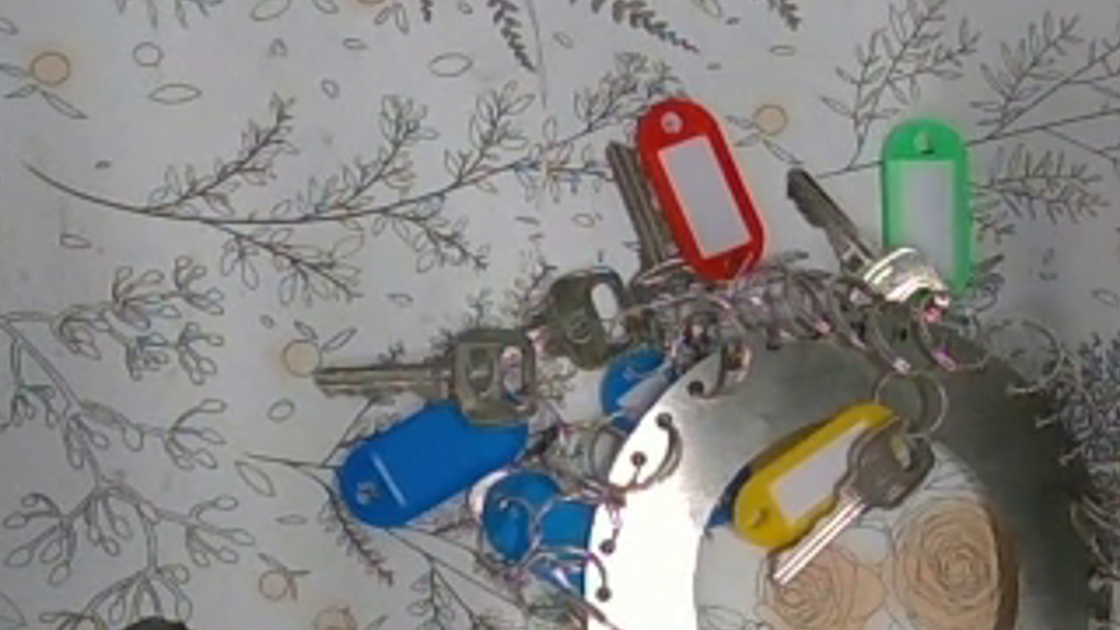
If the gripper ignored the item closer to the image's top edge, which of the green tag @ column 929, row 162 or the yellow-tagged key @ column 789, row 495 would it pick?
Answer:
the yellow-tagged key
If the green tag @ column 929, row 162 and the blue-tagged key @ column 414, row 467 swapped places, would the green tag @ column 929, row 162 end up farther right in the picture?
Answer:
no
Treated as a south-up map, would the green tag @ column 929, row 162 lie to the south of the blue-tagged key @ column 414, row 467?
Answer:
yes
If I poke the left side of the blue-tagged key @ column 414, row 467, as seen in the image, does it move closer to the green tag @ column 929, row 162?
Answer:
yes
